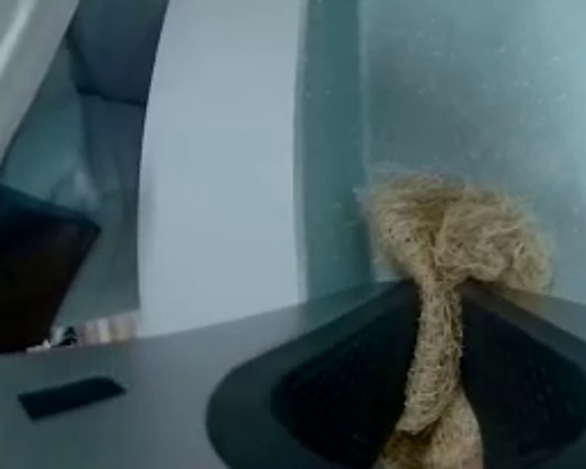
**Which is more close to camera, the surface at 507,33 or the surface at 234,3?**
the surface at 507,33

**Along the camera's depth axis, how much farther is the surface at 474,94 than the surface at 552,353?**
4.1 centimeters

**I'm checking: the surface at 339,234 further than 30 centimeters from the camera?**
no

